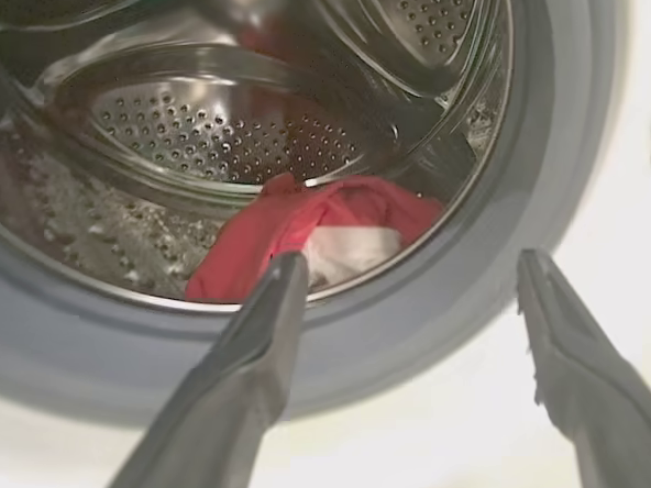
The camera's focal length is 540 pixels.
The real-world distance between the surface at <96, 462> and the drum @ <223, 131> is approximately 13.4 inches.
Behind the surface at <112, 388>, at a greater camera distance, sits the surface at <332, 263>, by 4.6 inches.
Measured point to point, the surface at <542, 130> and the surface at <332, 263> are 8.8 inches apart.
Between the surface at <471, 431> and the drum @ <223, 131>, the nearer to the camera turns out to be the surface at <471, 431>.
Seen from the camera, the surface at <96, 462> lies at a depth of 13.3 inches.
